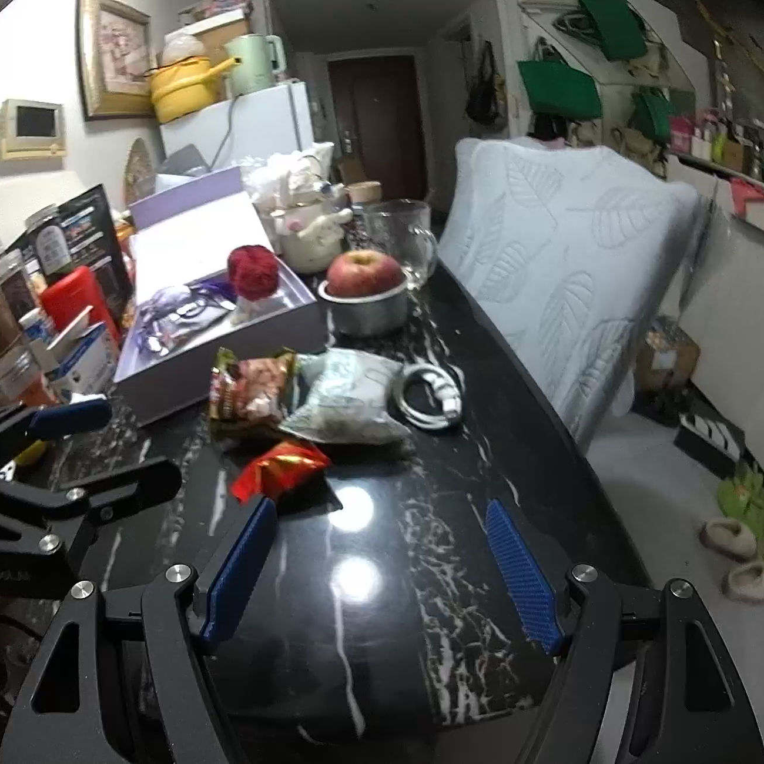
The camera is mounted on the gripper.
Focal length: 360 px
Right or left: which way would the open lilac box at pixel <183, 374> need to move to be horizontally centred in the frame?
right
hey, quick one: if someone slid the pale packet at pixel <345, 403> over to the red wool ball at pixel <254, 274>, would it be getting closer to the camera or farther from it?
farther
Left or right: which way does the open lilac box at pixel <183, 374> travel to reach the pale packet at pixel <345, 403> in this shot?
right
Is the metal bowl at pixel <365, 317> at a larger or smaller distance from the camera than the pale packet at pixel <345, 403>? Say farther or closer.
farther
